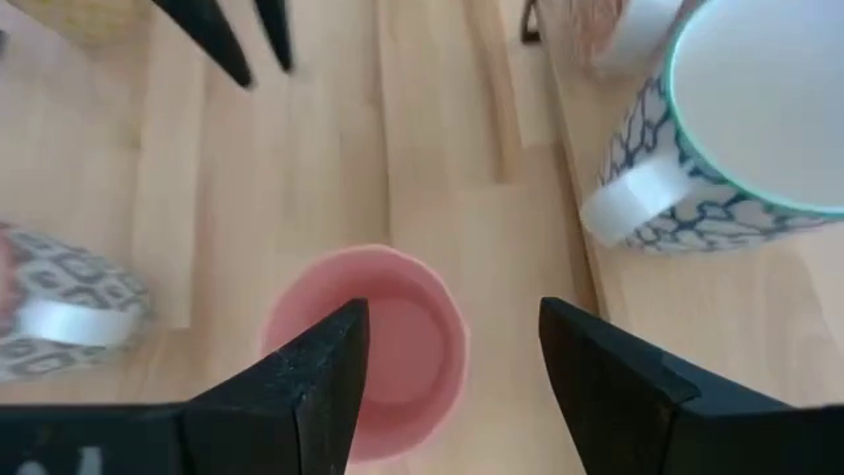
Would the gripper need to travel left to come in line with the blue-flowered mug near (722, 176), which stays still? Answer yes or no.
No

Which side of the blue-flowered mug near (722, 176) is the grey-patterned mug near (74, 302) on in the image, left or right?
left

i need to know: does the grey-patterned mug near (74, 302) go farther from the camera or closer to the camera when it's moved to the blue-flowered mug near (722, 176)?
closer

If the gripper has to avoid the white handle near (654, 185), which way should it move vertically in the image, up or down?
down

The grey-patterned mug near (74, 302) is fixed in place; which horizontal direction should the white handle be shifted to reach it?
left

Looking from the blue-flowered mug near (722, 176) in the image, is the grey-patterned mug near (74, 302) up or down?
down

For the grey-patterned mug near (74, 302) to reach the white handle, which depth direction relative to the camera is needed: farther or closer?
closer

